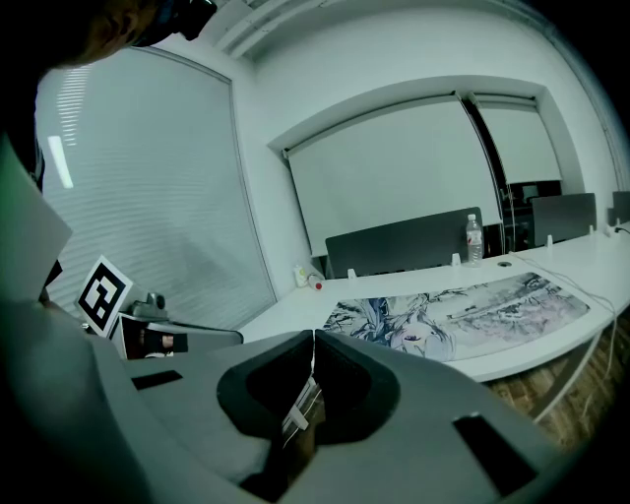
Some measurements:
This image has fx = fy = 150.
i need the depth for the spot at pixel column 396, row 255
Estimated at 67.1 centimetres.
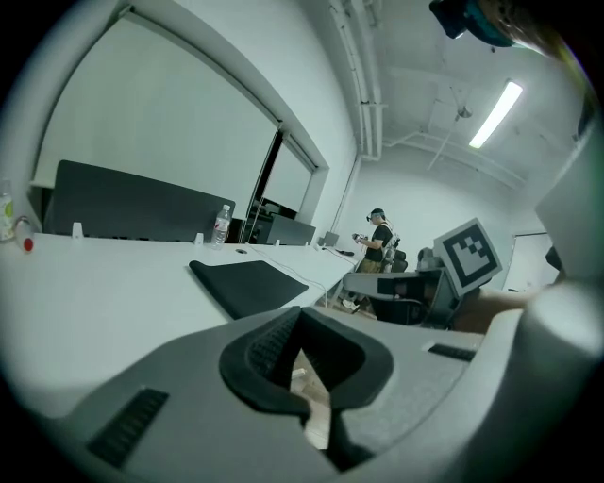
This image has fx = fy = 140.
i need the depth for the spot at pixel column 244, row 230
Estimated at 116.4 centimetres.
